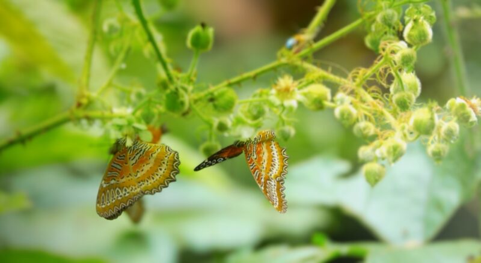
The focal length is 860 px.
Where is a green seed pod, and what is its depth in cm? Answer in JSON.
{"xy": [315, 96], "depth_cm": 38.0}
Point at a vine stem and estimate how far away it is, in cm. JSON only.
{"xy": [283, 61], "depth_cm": 40.3}
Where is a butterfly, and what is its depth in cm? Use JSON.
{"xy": [134, 176], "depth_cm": 35.4}
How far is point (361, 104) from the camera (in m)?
0.377
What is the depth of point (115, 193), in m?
0.351
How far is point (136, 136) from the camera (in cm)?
38.0
